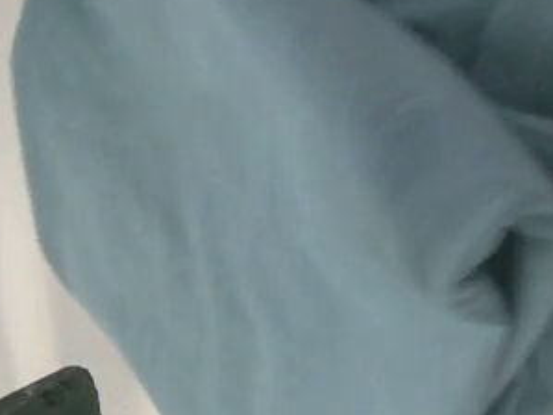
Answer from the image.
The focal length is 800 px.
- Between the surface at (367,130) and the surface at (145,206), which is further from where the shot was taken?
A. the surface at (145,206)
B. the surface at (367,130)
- A. the surface at (145,206)
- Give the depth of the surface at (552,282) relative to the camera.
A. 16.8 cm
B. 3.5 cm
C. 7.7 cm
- A. 16.8 cm
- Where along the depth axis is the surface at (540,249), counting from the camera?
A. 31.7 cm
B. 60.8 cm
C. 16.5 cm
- C. 16.5 cm
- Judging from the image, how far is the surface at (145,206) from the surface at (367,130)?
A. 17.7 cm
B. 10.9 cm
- A. 17.7 cm
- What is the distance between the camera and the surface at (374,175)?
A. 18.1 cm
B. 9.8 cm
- A. 18.1 cm
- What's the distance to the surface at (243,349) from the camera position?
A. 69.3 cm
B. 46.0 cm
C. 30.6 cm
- C. 30.6 cm
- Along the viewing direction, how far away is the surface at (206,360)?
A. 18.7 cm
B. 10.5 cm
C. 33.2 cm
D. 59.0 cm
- C. 33.2 cm
